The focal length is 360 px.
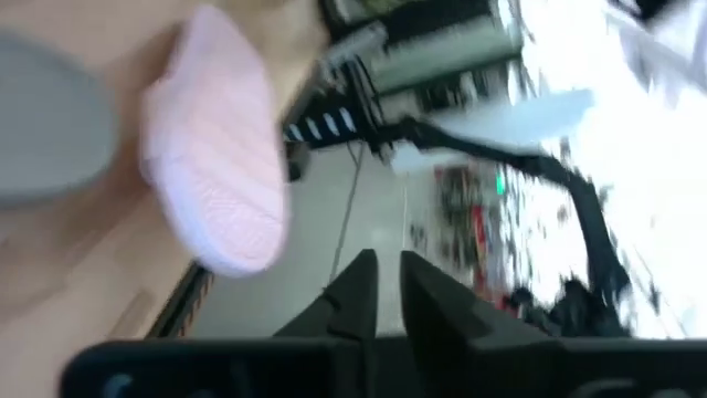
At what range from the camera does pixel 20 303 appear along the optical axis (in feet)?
0.616

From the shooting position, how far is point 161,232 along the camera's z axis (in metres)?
0.274

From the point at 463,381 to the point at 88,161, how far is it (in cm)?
21.7

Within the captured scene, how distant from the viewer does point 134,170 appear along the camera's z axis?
0.844 ft

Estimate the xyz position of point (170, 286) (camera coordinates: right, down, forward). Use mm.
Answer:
(-143, 65, 273)

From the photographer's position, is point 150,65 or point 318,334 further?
point 150,65

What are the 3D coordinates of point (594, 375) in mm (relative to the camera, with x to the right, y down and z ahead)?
(24, 17, 35)

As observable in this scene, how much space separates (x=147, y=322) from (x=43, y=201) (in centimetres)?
10.4

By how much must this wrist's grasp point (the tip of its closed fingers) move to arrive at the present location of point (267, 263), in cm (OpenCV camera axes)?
(-7.0, 2.2, 13.1)

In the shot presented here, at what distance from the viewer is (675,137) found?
262.8 cm

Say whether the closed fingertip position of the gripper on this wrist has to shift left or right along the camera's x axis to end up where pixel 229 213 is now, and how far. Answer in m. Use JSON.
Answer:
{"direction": "left", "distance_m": 0.092}

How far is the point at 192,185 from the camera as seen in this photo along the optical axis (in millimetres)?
210

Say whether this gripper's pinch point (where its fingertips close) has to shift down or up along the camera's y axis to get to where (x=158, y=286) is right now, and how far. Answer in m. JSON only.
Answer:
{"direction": "down", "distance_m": 0.044}

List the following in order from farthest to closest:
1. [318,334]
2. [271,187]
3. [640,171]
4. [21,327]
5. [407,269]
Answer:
[640,171] → [271,187] → [21,327] → [407,269] → [318,334]

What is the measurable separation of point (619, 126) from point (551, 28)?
3.617 ft

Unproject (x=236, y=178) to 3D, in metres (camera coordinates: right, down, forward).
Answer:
(-0.082, -0.016, 0.246)

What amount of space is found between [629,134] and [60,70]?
3558 millimetres

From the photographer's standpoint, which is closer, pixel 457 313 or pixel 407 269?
pixel 457 313

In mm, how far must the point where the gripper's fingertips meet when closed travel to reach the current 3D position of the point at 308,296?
2185

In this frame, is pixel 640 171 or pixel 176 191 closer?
pixel 176 191

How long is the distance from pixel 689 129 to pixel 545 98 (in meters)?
1.126

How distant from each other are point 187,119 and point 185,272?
0.422 feet

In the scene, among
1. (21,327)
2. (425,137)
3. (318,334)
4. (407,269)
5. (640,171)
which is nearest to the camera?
(318,334)

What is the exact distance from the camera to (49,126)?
0.186 meters

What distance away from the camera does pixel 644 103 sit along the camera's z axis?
277.4cm

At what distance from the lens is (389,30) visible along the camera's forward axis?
67.5 cm

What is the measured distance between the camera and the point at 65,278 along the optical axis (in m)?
0.208
